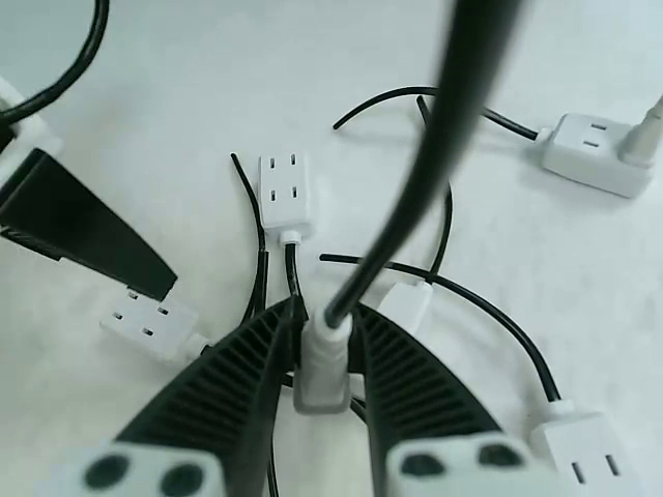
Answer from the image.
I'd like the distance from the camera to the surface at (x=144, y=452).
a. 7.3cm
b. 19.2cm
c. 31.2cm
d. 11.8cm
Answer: a
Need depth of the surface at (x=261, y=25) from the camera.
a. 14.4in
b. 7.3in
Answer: a
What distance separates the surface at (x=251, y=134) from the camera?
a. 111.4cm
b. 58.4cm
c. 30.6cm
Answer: c
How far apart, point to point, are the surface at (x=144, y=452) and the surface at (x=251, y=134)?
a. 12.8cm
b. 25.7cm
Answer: b
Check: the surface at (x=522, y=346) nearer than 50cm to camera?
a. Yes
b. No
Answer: a
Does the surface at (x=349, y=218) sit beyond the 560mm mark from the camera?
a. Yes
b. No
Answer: b
